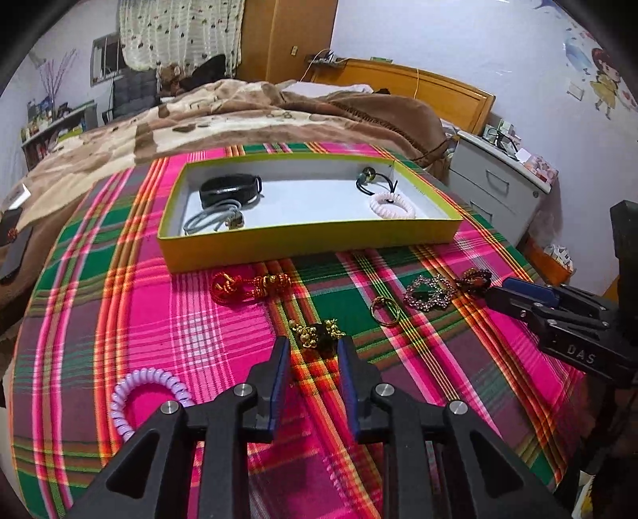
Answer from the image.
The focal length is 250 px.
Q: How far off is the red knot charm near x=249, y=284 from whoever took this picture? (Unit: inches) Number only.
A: 6.4
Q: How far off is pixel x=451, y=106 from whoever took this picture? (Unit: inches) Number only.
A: 35.8
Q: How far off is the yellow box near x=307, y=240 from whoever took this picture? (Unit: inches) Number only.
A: 7.2
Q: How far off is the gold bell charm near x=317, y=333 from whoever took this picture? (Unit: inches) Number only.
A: 5.5
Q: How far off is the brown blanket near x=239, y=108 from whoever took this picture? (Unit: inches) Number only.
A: 32.7
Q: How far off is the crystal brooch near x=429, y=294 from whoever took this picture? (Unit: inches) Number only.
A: 7.3
